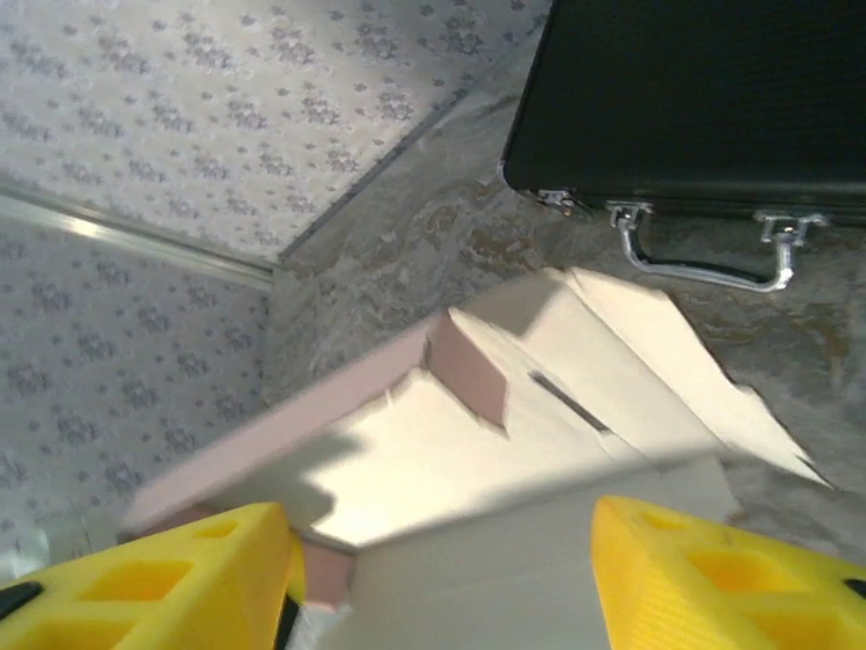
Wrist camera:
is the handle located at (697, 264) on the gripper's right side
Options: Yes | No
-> Yes
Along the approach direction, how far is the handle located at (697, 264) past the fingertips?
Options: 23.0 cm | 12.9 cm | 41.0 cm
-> 23.0 cm
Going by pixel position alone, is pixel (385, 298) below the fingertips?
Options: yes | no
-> no
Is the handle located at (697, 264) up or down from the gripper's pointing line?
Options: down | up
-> down
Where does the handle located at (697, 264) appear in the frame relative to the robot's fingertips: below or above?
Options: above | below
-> above
